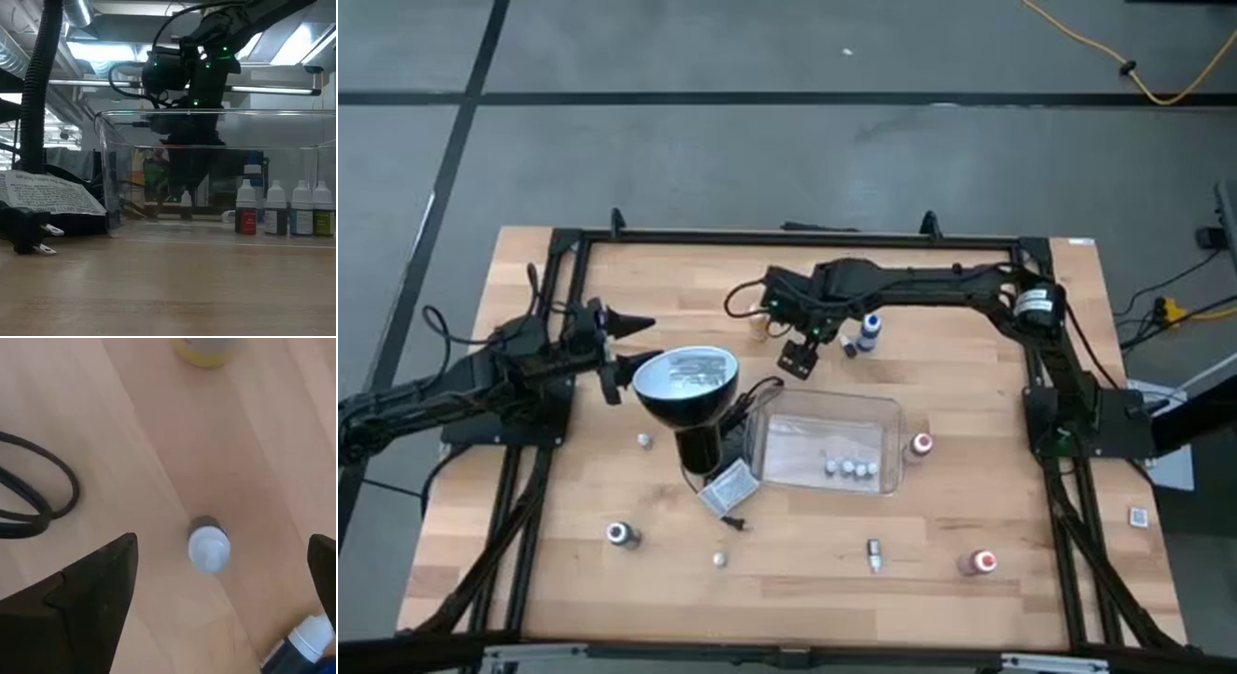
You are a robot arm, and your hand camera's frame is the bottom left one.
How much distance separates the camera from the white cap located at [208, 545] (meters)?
0.124 m
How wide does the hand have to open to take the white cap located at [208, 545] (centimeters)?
1.7 cm
